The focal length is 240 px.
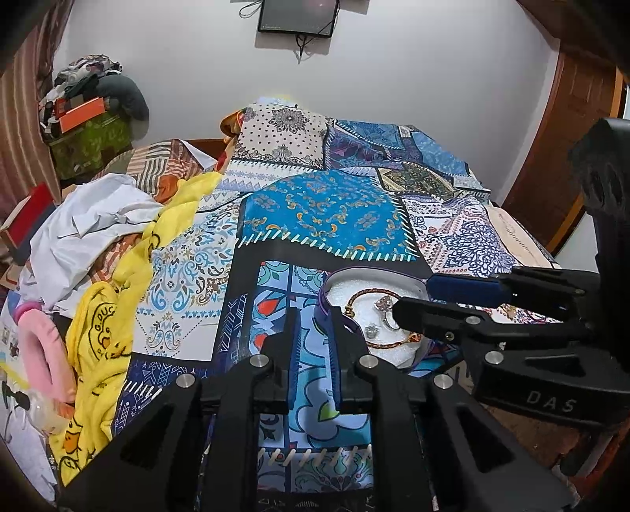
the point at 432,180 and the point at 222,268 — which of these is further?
the point at 432,180

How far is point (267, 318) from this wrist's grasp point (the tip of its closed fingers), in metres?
0.07

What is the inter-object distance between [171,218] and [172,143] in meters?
0.65

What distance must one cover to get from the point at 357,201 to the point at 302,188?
7.9 cm

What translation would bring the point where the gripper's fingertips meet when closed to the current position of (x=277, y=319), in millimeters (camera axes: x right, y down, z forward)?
(-32, 18, 61)

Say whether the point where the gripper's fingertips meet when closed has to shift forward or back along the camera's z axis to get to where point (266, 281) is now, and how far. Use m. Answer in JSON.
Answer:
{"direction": "forward", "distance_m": 0.079}

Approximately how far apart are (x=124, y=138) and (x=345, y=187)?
1.54 meters

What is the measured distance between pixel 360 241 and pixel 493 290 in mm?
181

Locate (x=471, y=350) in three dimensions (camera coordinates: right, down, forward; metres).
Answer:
(0.060, 0.037, 0.074)

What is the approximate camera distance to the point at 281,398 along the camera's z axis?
0.07m

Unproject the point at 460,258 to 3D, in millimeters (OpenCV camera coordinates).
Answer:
(169, 6, 249)

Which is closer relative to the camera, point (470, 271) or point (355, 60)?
point (470, 271)

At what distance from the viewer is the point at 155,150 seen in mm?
736

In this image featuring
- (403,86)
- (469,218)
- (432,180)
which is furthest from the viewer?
(403,86)

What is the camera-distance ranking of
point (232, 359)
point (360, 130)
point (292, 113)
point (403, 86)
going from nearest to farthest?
point (232, 359)
point (292, 113)
point (360, 130)
point (403, 86)

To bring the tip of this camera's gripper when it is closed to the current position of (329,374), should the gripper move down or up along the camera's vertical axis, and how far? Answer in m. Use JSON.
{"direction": "down", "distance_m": 0.055}

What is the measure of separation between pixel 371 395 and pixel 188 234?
26.0cm

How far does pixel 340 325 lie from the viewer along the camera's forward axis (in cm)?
10.3

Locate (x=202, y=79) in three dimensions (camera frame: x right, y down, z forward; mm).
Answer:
(-661, -1017, 1020)

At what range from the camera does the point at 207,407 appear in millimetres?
61

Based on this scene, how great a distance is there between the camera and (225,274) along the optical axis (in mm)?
232

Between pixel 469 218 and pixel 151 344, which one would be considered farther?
pixel 469 218

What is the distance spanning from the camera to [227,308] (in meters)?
0.20

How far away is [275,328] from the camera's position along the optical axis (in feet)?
0.61

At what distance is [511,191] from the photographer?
5.425 ft

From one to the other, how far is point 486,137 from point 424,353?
2.03 meters

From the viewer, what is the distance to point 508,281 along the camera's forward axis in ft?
0.37
